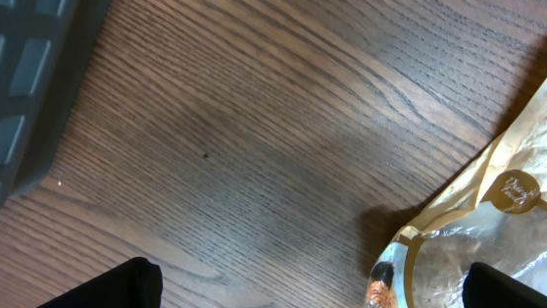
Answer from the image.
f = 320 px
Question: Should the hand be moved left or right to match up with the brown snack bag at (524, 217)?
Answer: right

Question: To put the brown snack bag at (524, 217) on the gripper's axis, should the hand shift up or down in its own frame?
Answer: down

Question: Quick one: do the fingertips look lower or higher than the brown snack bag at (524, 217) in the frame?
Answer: lower

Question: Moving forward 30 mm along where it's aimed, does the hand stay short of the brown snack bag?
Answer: yes

